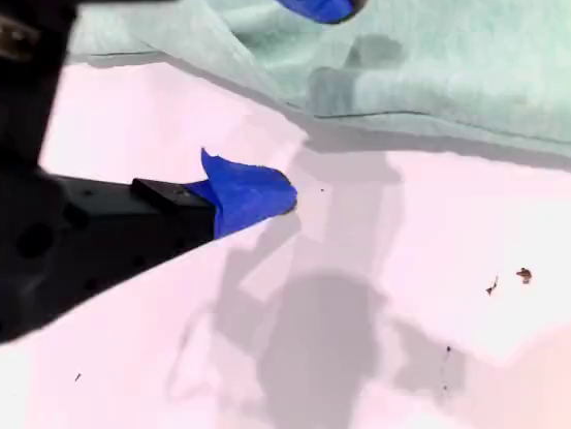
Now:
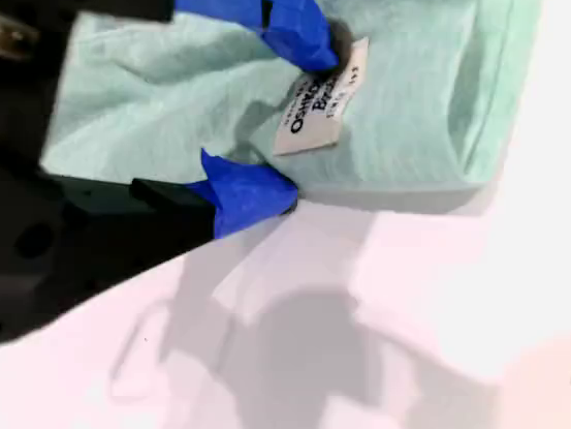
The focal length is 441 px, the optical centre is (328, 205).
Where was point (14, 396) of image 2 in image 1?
[181, 316]
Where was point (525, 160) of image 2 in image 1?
out of view
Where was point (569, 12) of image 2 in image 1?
out of view
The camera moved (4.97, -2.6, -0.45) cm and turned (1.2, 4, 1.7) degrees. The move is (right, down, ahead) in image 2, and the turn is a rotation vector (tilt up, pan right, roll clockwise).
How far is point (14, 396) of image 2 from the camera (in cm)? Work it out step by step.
Match in image 1: (181, 316)
Lens distortion: too large to triangulate
Depth by eye ≈ 16.8 cm
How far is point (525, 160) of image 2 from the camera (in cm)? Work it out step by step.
Match in image 1: out of view, so can't triangulate
Depth by eye ≈ 10.7 cm
